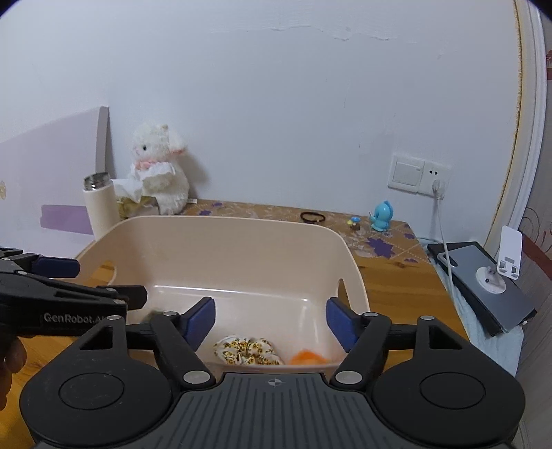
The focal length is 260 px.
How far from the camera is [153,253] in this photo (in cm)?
34.3

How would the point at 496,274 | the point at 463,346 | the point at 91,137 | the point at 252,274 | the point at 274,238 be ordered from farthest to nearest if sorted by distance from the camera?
the point at 91,137 > the point at 496,274 > the point at 252,274 > the point at 274,238 > the point at 463,346

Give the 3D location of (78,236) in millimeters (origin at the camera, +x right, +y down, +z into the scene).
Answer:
(-646, -19, 653)

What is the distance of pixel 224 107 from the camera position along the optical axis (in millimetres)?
546

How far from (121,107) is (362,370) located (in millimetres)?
792

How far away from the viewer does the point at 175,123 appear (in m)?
0.575

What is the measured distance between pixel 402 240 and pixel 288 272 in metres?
0.343

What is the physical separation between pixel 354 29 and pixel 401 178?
386 millimetres

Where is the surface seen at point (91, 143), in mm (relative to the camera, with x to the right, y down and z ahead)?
(-523, -279, 548)

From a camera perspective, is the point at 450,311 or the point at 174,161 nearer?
the point at 450,311

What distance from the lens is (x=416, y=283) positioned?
411 mm

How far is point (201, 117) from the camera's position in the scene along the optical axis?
0.563m

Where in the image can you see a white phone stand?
[497, 273]

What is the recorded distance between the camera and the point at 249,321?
32.5cm

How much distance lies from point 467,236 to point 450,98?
0.409m

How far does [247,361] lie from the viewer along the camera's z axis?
0.834 feet

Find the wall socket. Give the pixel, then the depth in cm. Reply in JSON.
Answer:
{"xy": [436, 180], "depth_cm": 55.9}

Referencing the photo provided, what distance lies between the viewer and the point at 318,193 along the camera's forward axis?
63.4 cm
